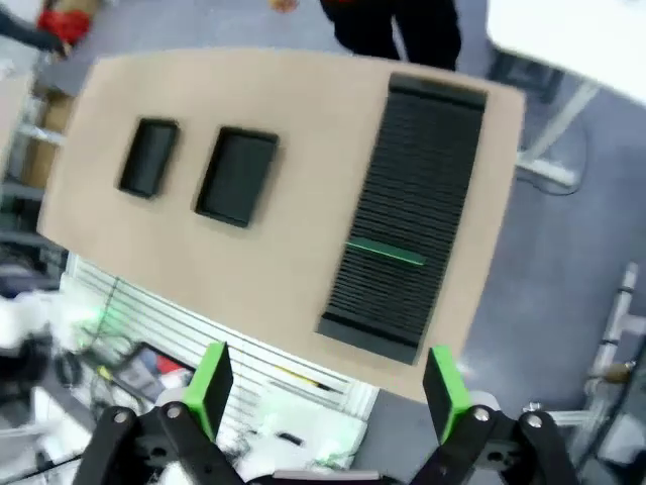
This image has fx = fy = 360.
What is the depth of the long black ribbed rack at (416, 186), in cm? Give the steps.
Physical size ≈ 17.2 cm
Edge pixels: (358, 203), (455, 231)
Size in the image = √((455 − 358)² + (231 − 203)²) = 101 px
Distance = focal length × physical size / size in the image = 360 × 17.2 / 101 = 61.3 cm
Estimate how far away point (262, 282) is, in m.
0.680
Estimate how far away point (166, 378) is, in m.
0.817
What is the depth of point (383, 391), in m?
1.489
